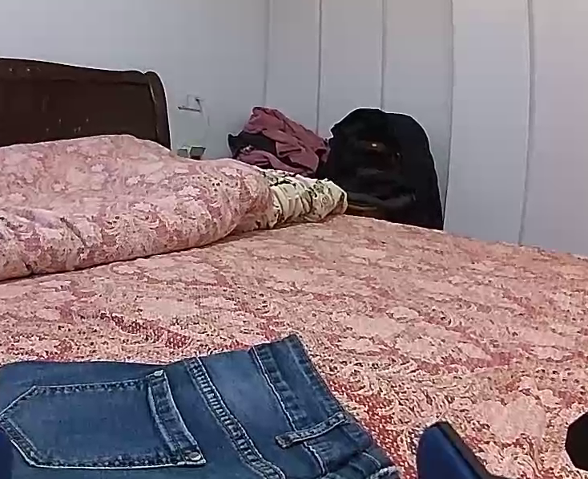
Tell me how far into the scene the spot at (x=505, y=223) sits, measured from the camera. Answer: about 2.30 m
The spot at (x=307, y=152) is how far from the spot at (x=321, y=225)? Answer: about 1.25 m
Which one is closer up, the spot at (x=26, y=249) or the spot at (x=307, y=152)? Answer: the spot at (x=26, y=249)
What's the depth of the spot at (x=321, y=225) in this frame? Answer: about 1.53 m
